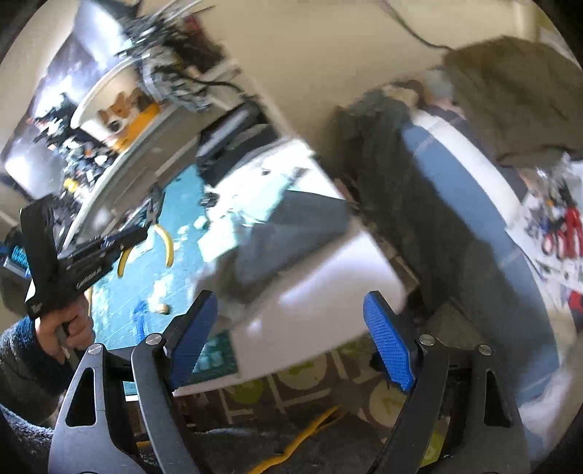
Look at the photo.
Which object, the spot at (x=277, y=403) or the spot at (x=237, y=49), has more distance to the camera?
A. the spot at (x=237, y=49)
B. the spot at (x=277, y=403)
B.
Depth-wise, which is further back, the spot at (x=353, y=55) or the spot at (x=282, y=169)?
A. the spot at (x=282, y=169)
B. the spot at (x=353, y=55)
B.
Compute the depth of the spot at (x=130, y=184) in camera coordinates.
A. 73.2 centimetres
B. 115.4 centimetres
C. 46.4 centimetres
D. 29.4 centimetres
C.
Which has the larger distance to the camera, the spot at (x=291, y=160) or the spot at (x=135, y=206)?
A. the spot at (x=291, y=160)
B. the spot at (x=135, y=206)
B.
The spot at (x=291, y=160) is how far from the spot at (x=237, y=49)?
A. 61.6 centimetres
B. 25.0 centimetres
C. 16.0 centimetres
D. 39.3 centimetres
D.
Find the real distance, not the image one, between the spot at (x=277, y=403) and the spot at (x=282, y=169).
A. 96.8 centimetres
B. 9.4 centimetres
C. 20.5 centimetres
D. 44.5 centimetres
A.
